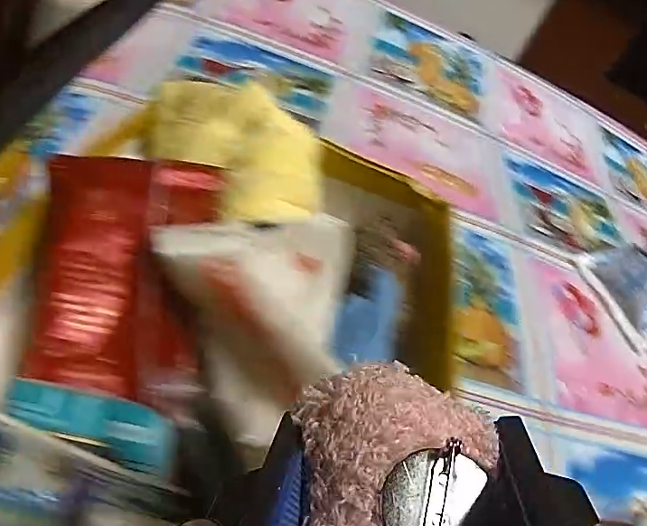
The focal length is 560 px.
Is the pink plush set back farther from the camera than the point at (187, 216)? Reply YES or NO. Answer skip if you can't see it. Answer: NO
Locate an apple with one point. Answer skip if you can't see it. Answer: skip
